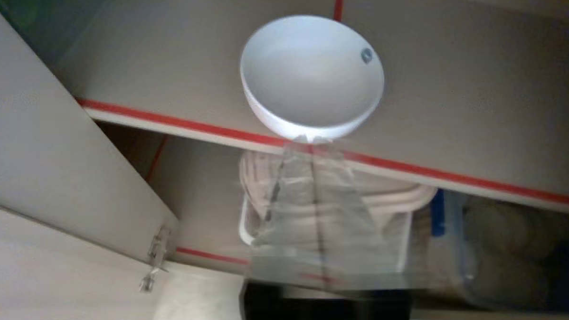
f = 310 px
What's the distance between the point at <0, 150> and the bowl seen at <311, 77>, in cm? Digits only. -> 24.9
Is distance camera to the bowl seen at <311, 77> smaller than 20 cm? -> No
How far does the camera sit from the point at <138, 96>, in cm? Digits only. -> 29.0
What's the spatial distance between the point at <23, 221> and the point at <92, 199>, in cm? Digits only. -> 8.9
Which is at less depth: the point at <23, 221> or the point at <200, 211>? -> point at <23, 221>
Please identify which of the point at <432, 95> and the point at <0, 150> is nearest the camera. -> point at <0, 150>
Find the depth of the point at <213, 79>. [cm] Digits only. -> 30.7
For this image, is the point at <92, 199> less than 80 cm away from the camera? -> Yes
